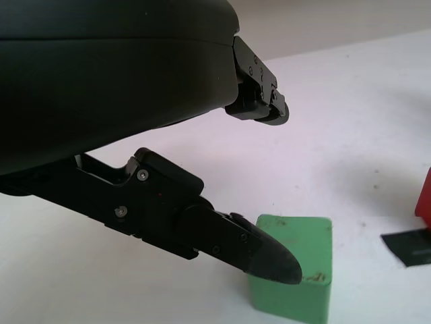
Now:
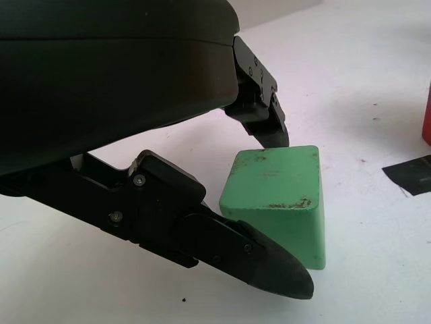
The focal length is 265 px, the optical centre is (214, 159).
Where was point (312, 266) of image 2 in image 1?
out of view
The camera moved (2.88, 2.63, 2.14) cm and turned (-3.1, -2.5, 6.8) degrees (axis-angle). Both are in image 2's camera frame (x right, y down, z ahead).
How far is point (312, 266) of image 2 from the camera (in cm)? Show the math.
Match in image 1: out of view, so can't triangulate
Depth by eye ≈ 14.2 cm
